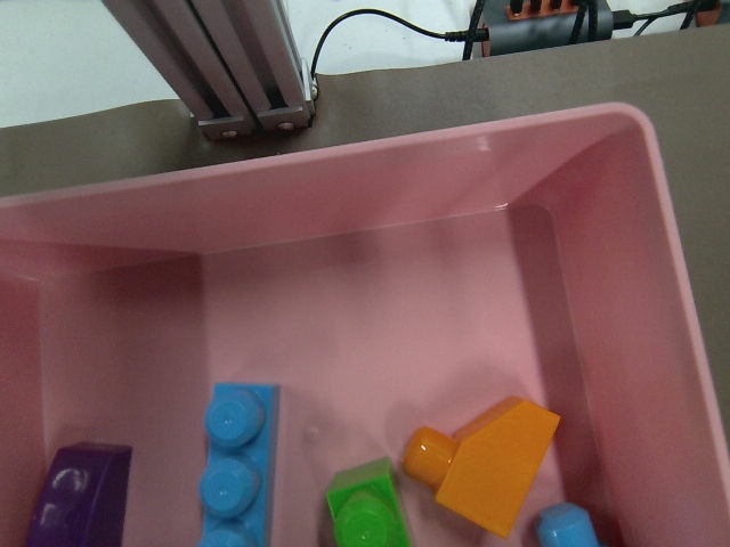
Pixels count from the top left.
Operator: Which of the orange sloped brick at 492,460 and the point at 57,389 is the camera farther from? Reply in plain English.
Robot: I think the point at 57,389.
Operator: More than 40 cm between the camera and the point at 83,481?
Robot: No.
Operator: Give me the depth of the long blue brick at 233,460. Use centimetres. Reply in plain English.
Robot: Looks like 25.7 cm.
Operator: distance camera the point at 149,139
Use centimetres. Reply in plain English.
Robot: Its depth is about 32.3 cm.
